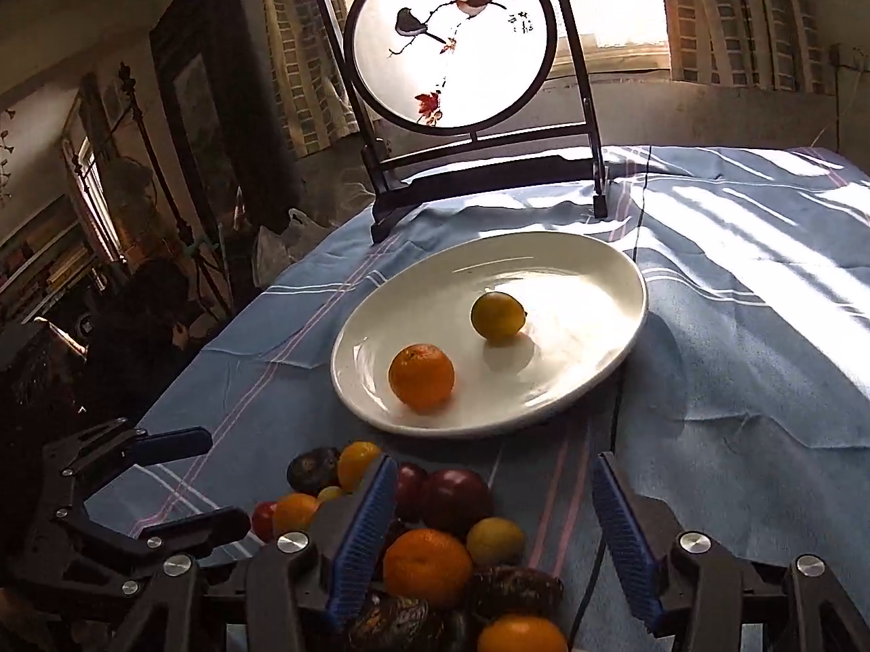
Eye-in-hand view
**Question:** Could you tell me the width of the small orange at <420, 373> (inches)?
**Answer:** It's about 1.8 inches across.

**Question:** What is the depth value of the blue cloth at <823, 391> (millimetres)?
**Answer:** About 217 millimetres from the camera.

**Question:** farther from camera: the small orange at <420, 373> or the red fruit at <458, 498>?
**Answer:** I'd go with the small orange.

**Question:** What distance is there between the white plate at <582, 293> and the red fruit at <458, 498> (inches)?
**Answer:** Roughly 8.4 inches in a straight line.

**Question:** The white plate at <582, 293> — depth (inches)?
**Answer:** It's roughly 13.7 inches from the lens.

